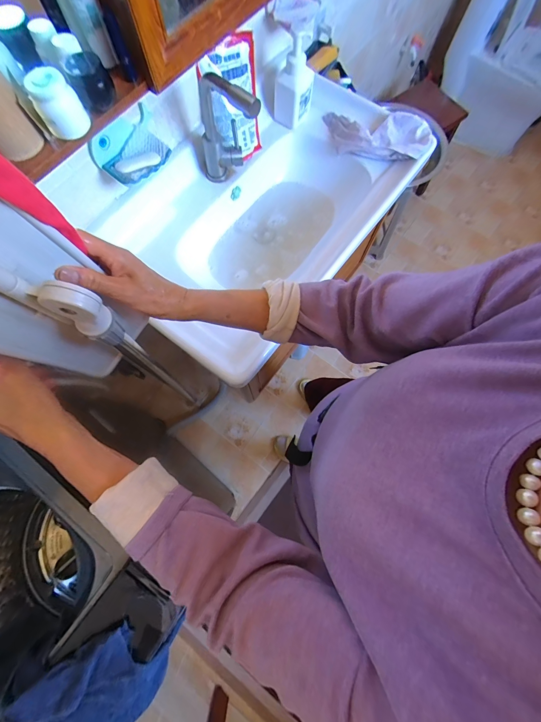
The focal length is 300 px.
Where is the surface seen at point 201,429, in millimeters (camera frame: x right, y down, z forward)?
(-314, 312, 1351)

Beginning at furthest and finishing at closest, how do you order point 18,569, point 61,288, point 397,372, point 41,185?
point 18,569
point 41,185
point 397,372
point 61,288

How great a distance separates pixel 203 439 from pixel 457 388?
1.245 m

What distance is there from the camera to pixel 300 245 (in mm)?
830

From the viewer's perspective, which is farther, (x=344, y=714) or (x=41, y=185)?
(x=41, y=185)

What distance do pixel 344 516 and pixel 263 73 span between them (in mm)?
978

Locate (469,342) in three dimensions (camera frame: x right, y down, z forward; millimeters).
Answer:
(173, -16, 259)

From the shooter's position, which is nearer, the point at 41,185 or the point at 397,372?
the point at 397,372

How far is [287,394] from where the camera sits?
146.2 cm

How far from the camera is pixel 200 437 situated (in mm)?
1340

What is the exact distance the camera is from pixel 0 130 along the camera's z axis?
0.374m

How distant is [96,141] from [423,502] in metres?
0.744

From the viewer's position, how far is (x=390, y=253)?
163.5 centimetres

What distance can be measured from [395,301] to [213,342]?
380 mm

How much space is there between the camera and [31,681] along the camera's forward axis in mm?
385

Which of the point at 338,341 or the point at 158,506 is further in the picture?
the point at 338,341

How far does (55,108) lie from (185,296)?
1.052ft

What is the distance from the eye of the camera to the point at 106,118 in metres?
0.454

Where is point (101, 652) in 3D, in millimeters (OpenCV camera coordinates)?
(-221, 381, 389)

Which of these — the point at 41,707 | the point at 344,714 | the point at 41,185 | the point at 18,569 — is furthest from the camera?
the point at 18,569

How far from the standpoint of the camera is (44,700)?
0.369 meters

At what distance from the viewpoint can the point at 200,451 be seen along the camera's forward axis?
4.339ft

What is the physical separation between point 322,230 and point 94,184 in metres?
0.561
